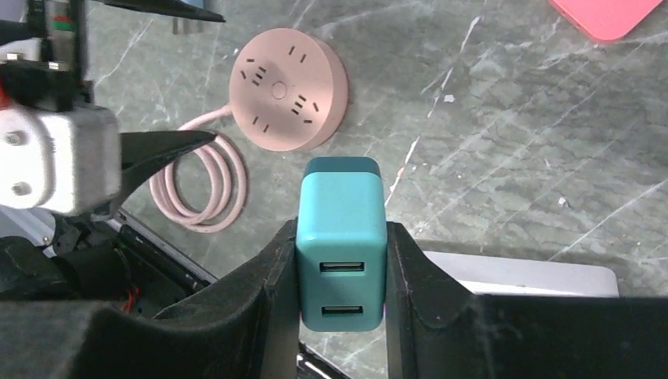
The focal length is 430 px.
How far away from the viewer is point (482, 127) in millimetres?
319

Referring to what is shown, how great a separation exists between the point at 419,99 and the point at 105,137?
0.23m

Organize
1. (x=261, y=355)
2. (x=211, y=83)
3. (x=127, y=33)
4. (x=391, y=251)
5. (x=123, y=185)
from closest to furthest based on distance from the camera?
1. (x=261, y=355)
2. (x=391, y=251)
3. (x=123, y=185)
4. (x=211, y=83)
5. (x=127, y=33)

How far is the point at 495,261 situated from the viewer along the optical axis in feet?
1.00

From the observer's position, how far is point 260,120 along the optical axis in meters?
0.37

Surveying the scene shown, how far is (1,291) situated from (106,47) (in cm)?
26.3

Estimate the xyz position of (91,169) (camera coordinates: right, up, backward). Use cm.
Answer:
(-9.7, 0.8, -18.0)

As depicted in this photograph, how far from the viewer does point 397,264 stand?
0.10m

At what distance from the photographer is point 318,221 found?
0.406 feet

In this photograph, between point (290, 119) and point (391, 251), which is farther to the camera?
point (290, 119)

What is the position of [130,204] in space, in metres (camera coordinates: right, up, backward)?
(-0.222, -0.016, -0.492)

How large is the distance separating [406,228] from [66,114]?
0.25 metres

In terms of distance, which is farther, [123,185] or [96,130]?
[123,185]

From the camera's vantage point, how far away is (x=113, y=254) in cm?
47.3

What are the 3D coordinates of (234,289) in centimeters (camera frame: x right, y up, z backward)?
(-2.0, -2.0, -8.9)

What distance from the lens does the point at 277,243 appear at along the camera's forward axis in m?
0.12

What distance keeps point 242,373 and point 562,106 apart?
30.1 cm

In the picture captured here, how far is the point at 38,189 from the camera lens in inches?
6.76

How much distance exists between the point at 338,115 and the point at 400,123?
52 mm

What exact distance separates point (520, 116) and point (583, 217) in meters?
0.09

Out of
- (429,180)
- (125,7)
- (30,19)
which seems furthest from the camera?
(429,180)

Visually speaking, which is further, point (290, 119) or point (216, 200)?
point (216, 200)

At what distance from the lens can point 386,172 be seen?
0.36 meters
